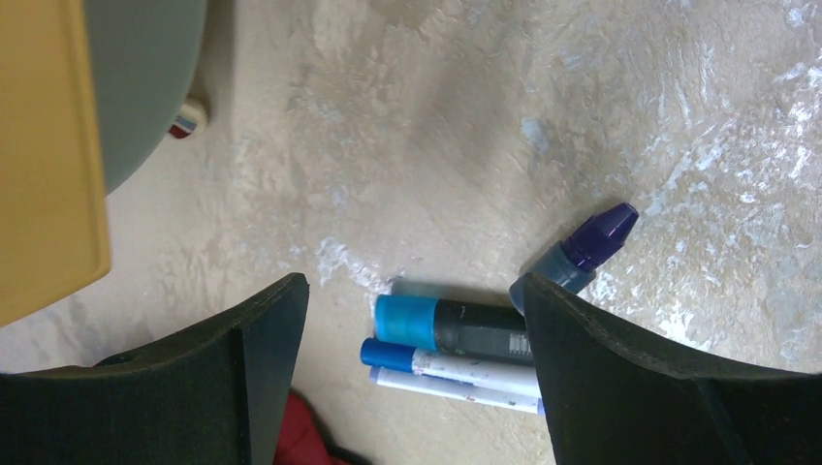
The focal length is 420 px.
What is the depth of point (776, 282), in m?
0.151
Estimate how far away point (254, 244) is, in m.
0.251
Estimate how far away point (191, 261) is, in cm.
28.0
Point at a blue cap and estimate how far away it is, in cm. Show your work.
Position in the image: (403, 312)
Edges: (405, 345), (407, 295)
Size in pixels = sqrt((407 - 405)**2 + (345 - 295)**2) = 50 px
True size ~ 2.6 cm
Depth = focal length * true size / size in pixels = 420 * 2.6 / 50 = 21.8 cm
